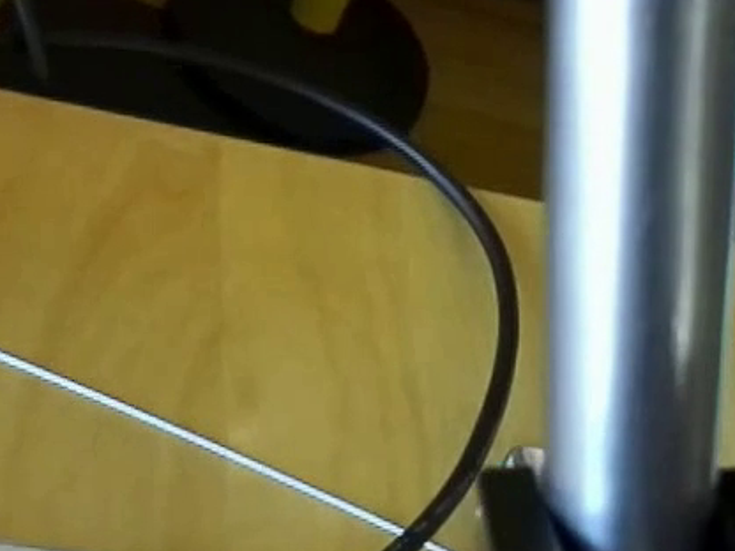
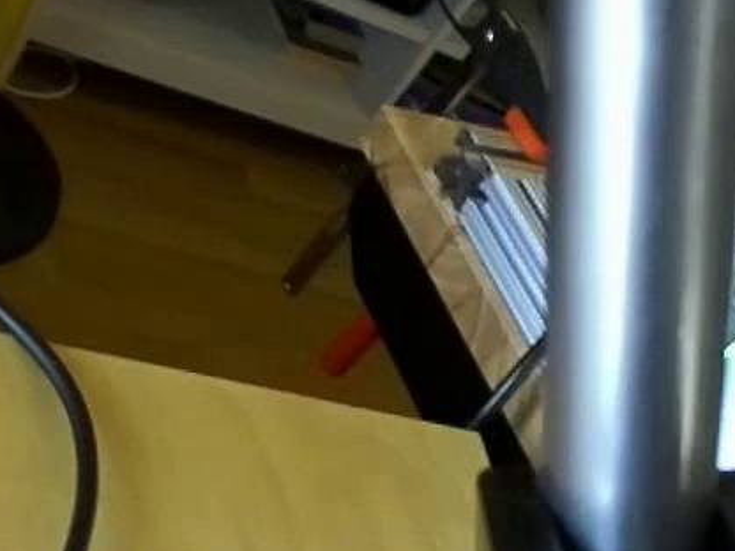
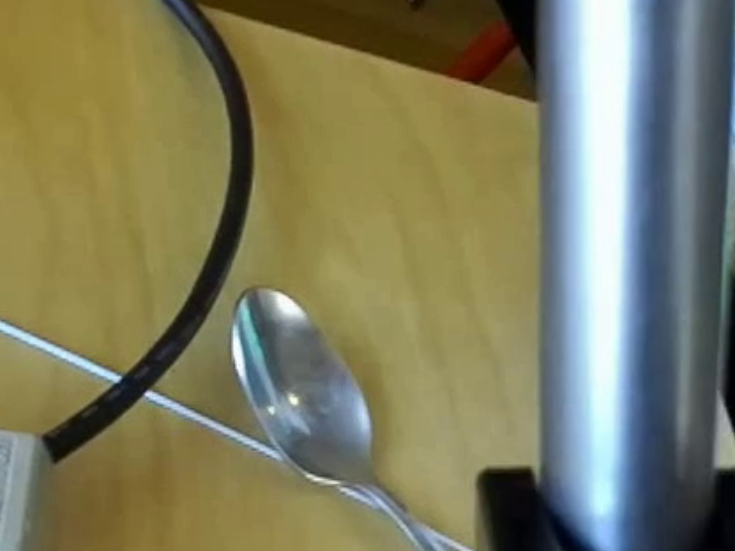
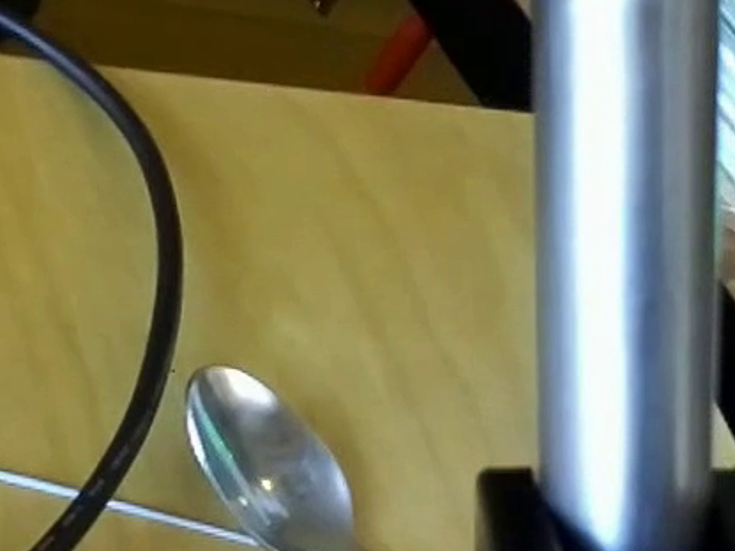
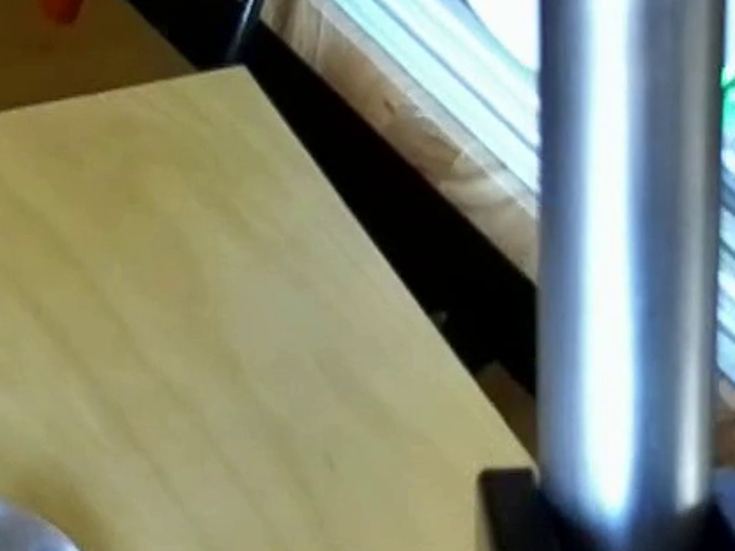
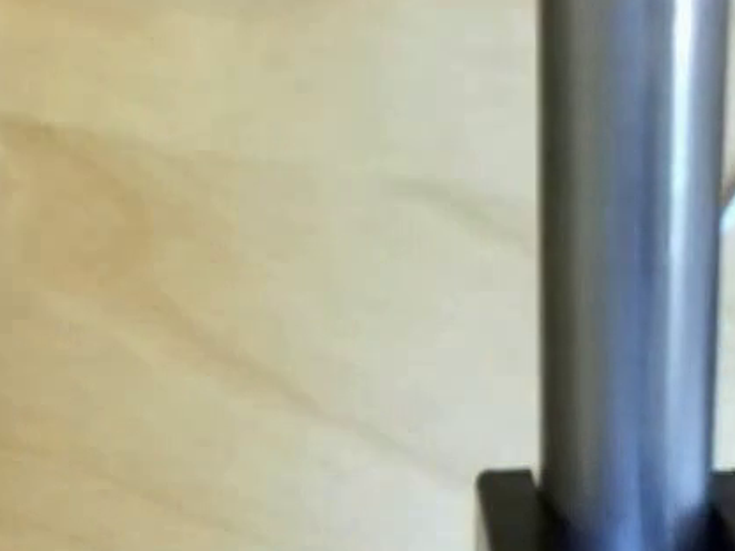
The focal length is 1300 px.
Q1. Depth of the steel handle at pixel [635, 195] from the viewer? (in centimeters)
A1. 14.4 cm or so.

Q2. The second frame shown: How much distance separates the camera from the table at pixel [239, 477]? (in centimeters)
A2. 50.0 cm.

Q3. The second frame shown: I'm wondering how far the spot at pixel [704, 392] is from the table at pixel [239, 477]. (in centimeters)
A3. It comes to 37.3 cm.

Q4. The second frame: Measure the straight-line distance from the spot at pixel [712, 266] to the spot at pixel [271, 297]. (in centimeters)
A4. About 164.0 cm.

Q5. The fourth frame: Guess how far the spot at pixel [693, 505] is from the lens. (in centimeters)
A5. Maybe 14.7 cm.

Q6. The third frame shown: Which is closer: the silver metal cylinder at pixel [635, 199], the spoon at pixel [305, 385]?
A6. The silver metal cylinder sits closer.

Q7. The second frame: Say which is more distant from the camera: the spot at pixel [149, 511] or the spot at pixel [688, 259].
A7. The spot at pixel [149, 511], by depth.

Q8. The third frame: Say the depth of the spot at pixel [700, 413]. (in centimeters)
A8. Maybe 14.4 cm.

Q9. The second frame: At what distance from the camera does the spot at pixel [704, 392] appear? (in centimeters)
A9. 14.3 cm.

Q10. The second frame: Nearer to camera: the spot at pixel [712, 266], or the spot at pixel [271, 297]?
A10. The spot at pixel [712, 266] is the nearer one.

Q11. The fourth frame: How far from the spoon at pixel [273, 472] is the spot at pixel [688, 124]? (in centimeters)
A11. Roughly 23.2 cm in a straight line.

